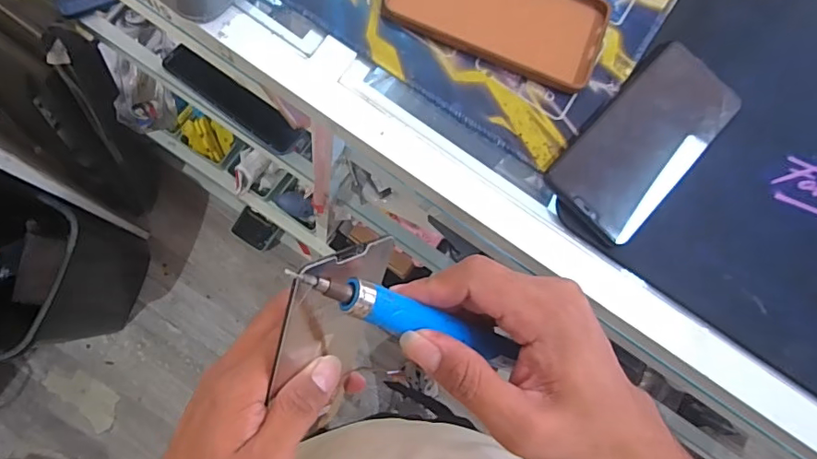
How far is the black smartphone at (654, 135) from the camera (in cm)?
37.4
